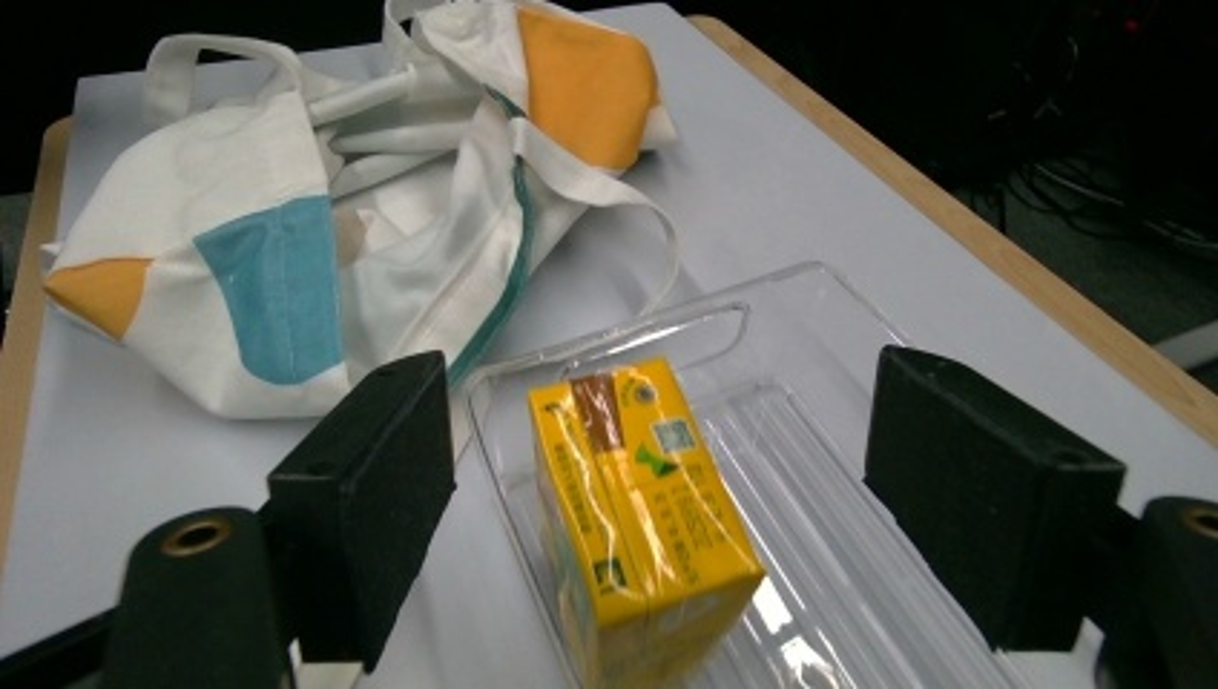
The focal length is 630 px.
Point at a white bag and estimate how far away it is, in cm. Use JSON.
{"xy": [314, 233], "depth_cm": 27.2}
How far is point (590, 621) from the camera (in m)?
0.137
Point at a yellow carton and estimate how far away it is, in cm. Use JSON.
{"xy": [656, 566], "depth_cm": 13.5}
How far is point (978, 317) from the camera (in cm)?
35.2
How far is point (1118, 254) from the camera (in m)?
1.467
